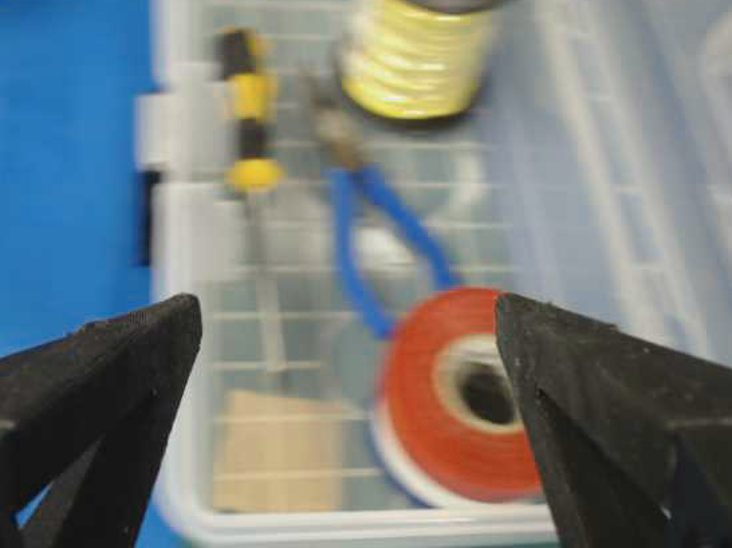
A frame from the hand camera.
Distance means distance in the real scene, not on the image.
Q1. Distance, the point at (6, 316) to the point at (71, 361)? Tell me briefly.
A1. Roughly 11.6 inches.

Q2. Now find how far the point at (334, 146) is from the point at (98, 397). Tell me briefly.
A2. Approximately 13.1 inches.

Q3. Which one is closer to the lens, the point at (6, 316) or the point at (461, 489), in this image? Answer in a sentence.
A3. The point at (461, 489) is closest.

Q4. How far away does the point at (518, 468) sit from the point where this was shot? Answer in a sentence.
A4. It's roughly 11.3 inches from the lens.

